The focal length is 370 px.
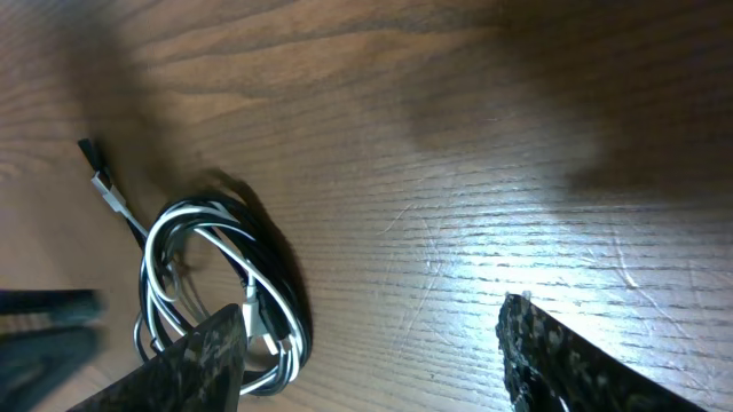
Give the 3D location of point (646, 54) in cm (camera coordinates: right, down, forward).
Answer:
(7.3, -3.9, 9.5)

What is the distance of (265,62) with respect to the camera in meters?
0.16

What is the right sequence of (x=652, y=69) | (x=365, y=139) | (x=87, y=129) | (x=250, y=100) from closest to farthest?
(x=652, y=69)
(x=365, y=139)
(x=250, y=100)
(x=87, y=129)

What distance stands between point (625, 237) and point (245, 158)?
0.16 meters

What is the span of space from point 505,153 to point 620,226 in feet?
0.13

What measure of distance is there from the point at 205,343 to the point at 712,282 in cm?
13.1

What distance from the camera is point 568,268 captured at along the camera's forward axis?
0.395ft

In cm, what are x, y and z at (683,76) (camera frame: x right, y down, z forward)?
(8.0, -3.2, 9.3)

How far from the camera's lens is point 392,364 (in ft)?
0.57

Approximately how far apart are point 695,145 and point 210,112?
19.2cm

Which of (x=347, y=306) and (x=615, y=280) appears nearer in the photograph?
(x=615, y=280)

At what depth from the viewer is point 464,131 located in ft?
0.41

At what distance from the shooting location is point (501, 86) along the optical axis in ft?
0.38

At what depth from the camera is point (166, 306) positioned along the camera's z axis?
0.799 ft

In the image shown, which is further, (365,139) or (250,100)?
(250,100)

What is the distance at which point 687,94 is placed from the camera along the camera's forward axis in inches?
3.67

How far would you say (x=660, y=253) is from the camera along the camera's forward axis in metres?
0.11

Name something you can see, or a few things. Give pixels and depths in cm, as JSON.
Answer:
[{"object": "coil", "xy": [218, 285], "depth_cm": 23.4}]
